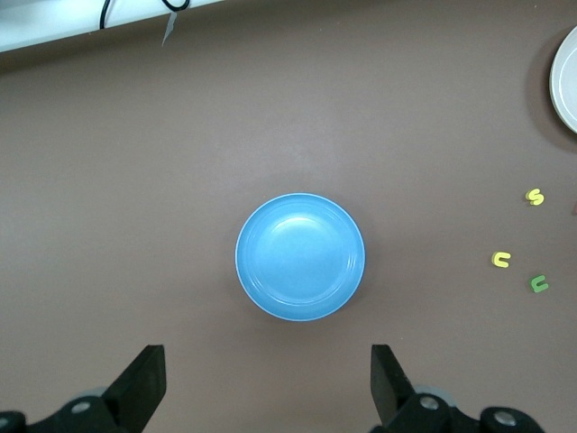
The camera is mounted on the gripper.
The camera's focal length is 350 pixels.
What's the z-distance of the point at (411, 388) from the camera, in cm? Just the number.
11.6
What's the camera's distance to the point at (469, 226), in cm? Just the number.
55.0
Between the point at (438, 335) and the point at (317, 155), what's the distance, in cm? Just the number.
34.8
